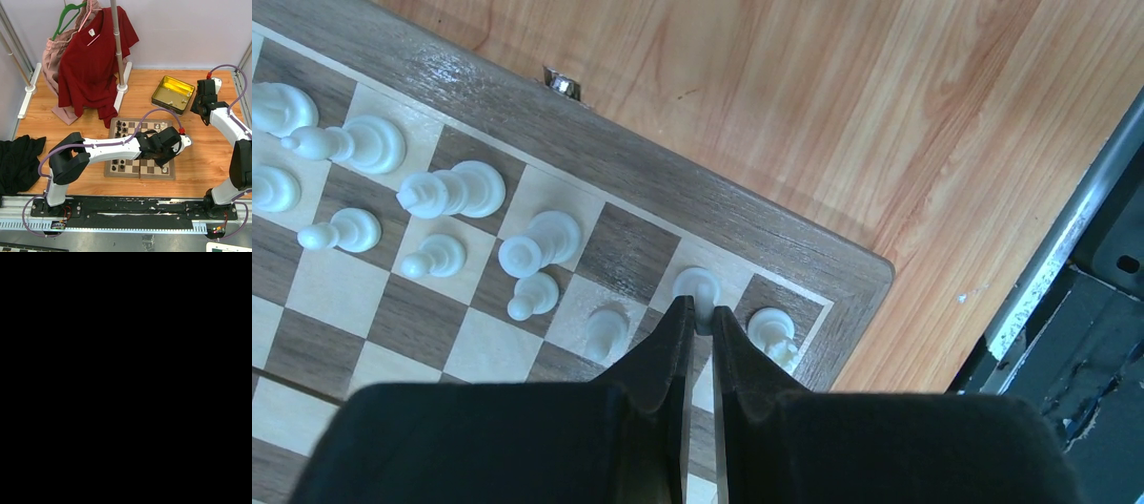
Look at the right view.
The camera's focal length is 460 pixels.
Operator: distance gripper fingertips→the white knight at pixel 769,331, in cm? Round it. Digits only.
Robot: 3
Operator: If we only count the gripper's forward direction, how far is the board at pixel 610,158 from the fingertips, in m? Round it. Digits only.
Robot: 0.05
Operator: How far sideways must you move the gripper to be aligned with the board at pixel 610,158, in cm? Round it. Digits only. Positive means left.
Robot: 3
